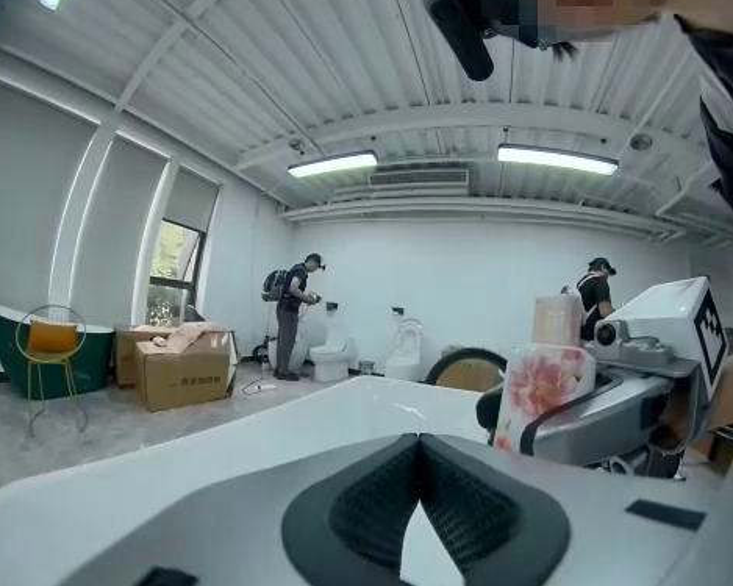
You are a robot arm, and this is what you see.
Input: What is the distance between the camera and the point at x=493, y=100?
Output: 1.785 metres
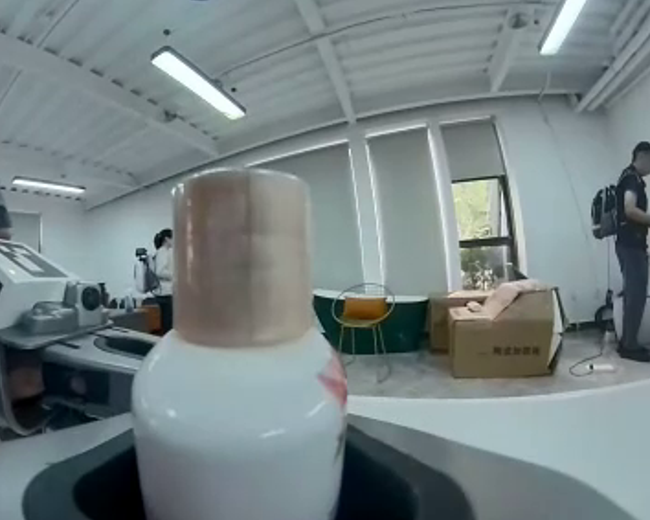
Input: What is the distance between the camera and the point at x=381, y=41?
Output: 2.614 metres
